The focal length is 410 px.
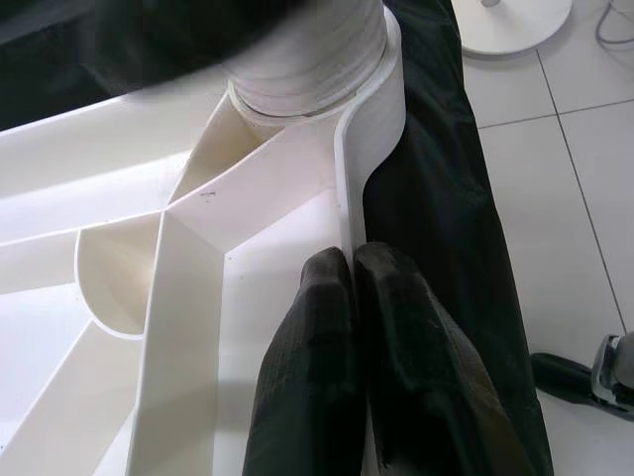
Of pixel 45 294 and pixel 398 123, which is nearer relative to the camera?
pixel 398 123

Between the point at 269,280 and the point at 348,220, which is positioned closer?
the point at 348,220

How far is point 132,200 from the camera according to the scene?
18.2 cm

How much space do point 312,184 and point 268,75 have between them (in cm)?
4.5

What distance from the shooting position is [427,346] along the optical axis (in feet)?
0.197

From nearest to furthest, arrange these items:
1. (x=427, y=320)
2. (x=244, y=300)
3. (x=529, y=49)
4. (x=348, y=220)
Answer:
(x=427, y=320), (x=348, y=220), (x=244, y=300), (x=529, y=49)

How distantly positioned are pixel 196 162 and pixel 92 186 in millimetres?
93

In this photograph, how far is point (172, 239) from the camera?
130 millimetres

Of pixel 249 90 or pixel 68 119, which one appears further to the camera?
pixel 68 119

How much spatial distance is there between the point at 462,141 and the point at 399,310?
3.73 inches

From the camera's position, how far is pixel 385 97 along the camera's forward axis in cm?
11.5

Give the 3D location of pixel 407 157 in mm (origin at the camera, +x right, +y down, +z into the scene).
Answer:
(29, -28, 138)

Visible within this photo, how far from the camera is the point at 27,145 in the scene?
18.2cm

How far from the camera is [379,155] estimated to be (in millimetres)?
132

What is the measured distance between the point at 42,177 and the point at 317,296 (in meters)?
0.196

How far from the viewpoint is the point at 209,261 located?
0.477 feet

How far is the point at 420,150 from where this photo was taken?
0.454 feet

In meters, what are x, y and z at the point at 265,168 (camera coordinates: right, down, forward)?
(-0.017, -0.021, 0.120)

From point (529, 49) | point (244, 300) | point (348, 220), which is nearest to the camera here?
point (348, 220)

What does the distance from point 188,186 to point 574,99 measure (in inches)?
38.65

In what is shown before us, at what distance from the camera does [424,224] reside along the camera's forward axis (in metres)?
0.127

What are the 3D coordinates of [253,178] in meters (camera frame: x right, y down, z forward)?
(-0.021, -0.018, 0.122)

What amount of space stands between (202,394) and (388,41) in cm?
11.6
